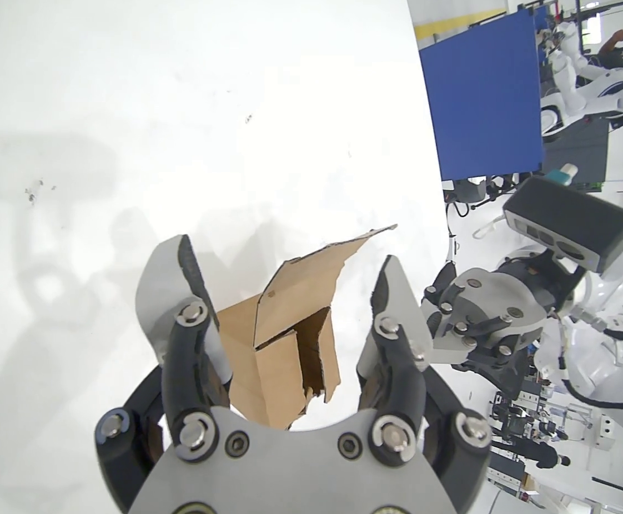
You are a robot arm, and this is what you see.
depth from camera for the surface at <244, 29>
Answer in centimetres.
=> Around 23.1 cm
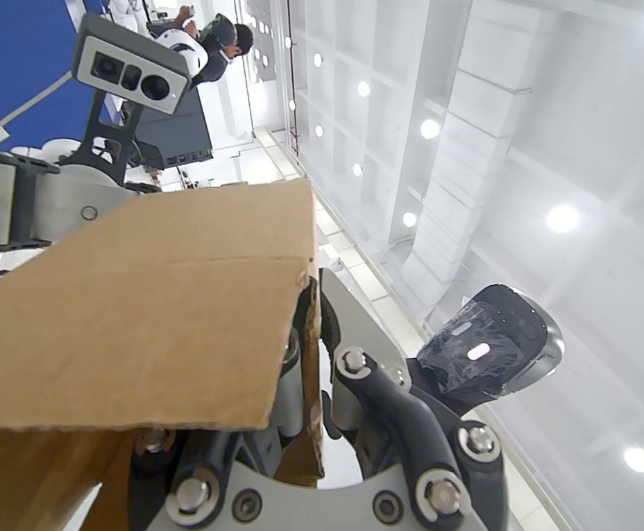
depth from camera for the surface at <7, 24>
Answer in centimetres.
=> Around 98.8 cm
